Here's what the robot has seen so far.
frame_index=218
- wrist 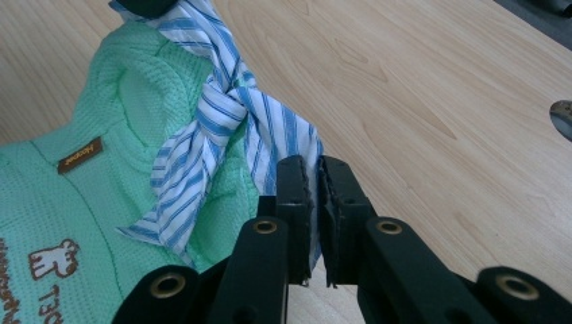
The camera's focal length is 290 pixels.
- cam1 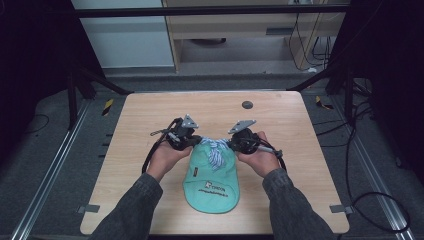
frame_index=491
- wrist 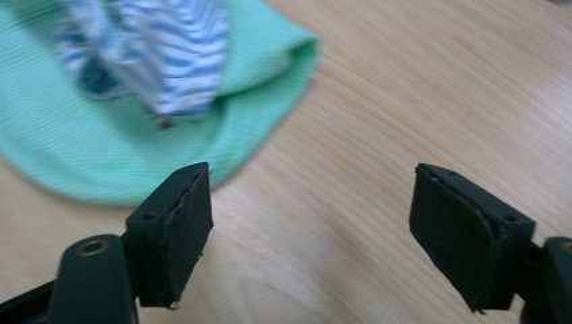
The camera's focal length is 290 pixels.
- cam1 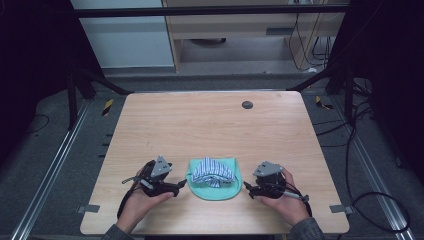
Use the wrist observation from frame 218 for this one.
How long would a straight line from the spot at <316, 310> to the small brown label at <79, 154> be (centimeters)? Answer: 16.8
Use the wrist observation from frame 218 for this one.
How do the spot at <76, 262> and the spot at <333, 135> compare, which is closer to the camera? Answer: spot at <76, 262>
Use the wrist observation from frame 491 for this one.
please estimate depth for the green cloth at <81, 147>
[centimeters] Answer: 12.5
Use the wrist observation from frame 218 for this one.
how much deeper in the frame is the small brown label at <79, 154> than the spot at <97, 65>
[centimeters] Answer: 3.7
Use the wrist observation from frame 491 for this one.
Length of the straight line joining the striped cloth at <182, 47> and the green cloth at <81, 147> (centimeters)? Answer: 6.5
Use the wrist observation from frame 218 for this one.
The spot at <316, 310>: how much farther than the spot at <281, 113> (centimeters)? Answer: 6.7
